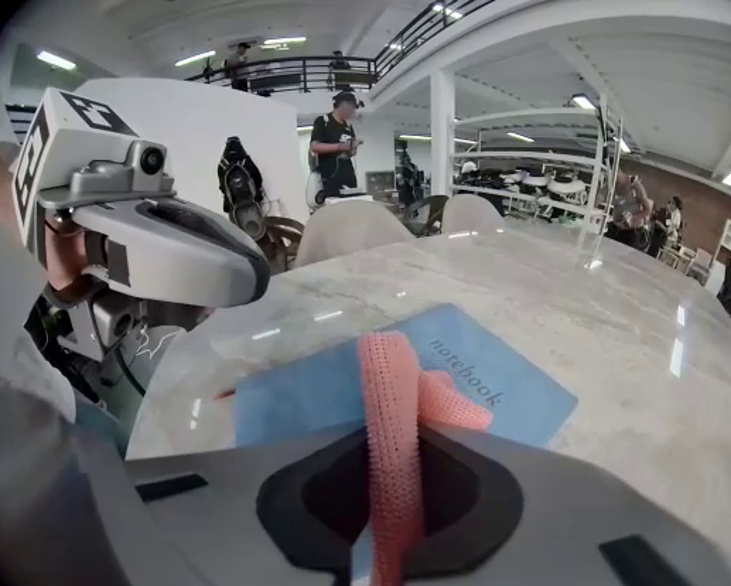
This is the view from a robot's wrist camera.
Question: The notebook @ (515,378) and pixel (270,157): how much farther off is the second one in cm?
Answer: 266.6 cm

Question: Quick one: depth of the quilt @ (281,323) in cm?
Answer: no quilt in this image

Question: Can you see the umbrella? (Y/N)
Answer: N

